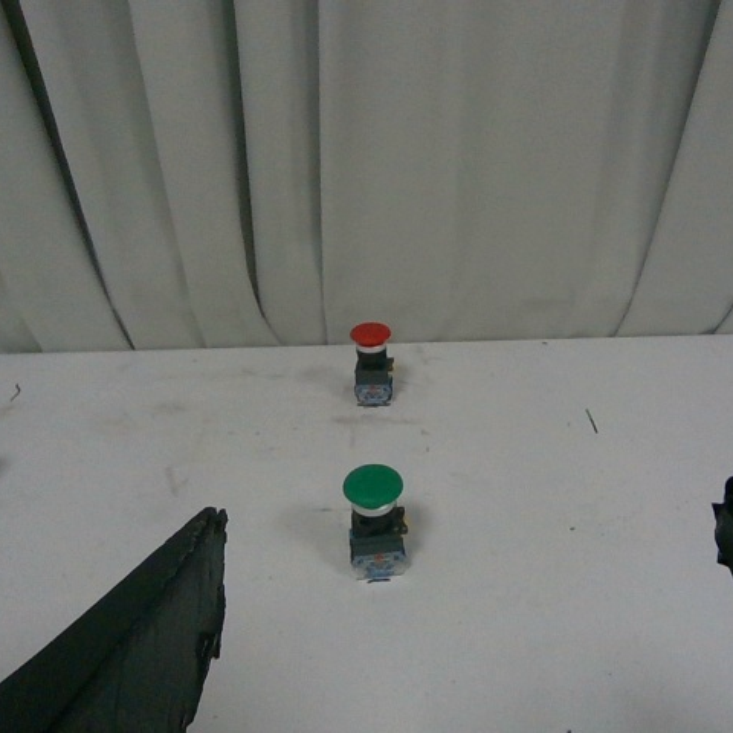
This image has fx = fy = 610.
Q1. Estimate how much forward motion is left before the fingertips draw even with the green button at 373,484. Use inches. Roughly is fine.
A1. 10 in

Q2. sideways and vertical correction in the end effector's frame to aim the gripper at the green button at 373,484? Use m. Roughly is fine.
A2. Left 0.03 m / down 0.20 m

